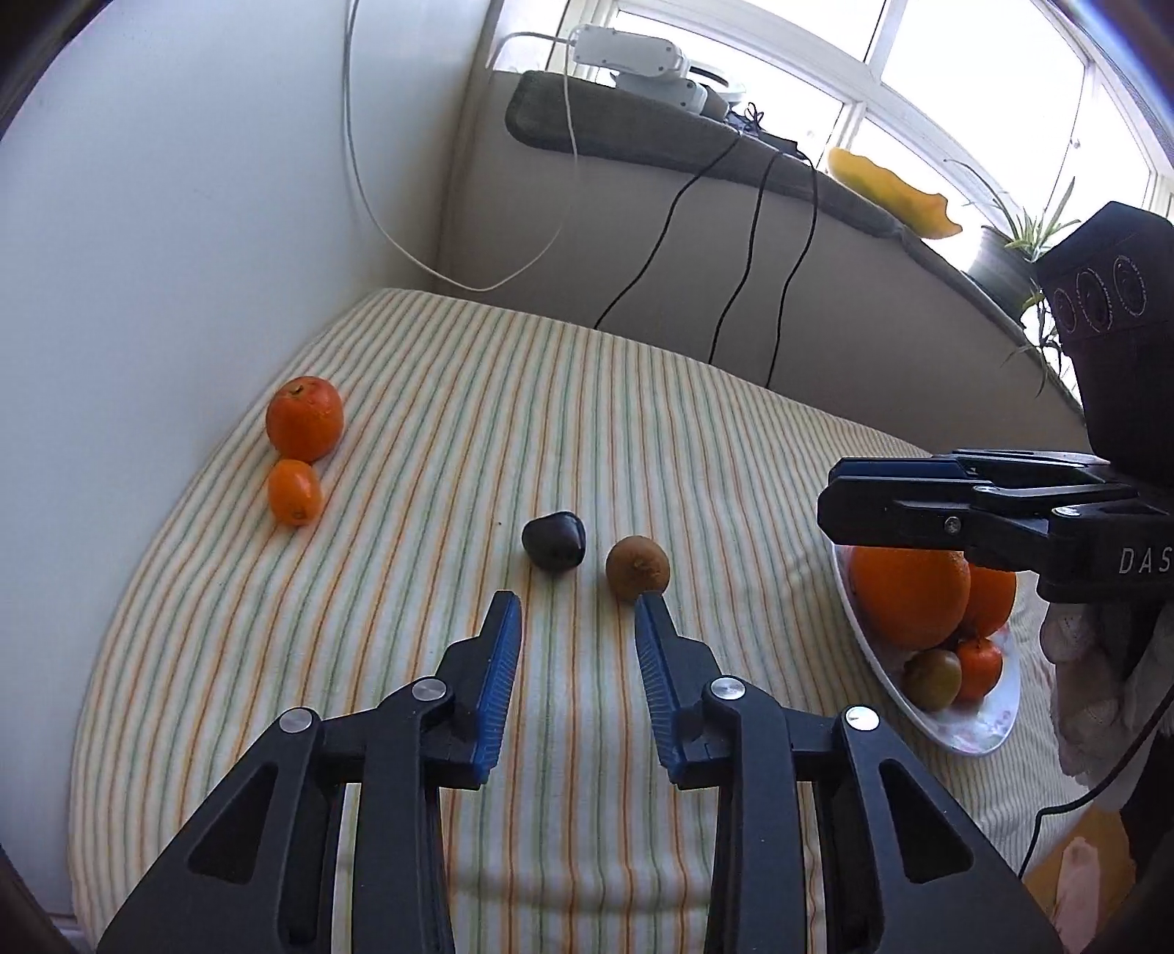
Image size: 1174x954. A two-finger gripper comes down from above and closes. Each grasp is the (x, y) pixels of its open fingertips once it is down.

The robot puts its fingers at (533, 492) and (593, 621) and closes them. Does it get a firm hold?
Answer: Yes

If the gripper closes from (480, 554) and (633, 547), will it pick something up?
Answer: No

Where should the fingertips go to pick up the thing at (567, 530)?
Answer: [[531, 507], [581, 602]]

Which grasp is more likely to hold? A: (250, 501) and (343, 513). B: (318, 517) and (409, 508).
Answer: A

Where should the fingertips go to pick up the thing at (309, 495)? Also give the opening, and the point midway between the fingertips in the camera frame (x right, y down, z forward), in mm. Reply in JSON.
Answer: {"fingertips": [[248, 520], [344, 484]], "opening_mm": 46, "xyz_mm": [-118, 6, 161]}

